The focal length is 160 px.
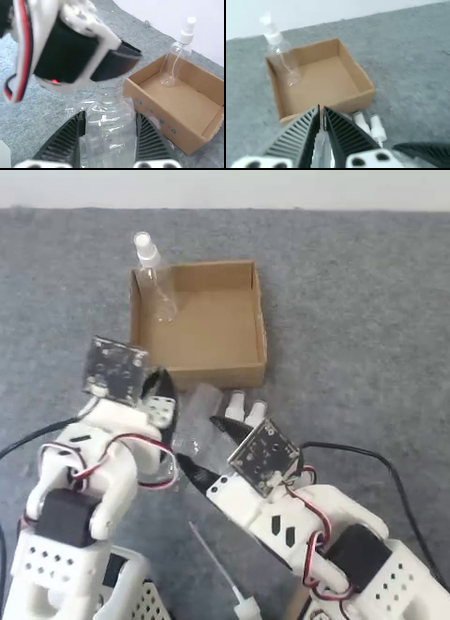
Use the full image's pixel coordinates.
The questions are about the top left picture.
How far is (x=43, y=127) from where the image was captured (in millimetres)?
263

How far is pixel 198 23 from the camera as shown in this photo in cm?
44.4

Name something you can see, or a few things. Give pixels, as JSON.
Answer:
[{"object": "clear bottle", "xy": [110, 143]}]

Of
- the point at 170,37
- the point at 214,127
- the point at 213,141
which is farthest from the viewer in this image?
the point at 170,37

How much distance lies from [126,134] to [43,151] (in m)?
0.064

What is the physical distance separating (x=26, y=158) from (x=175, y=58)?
306 mm

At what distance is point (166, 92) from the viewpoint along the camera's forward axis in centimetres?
34.5

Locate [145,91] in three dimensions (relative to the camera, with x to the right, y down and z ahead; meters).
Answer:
(0.066, 0.016, 0.342)

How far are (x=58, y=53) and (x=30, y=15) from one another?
0.062ft

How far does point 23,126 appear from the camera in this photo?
0.260 m

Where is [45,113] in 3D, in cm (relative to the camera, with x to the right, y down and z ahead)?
(-12.3, 5.3, 28.1)

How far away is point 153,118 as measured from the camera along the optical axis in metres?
0.261

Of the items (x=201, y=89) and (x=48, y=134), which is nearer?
(x=48, y=134)

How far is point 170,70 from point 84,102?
0.197 meters

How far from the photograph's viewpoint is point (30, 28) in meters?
0.066

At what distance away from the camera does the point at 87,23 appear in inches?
3.00

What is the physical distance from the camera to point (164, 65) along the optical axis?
35.3cm
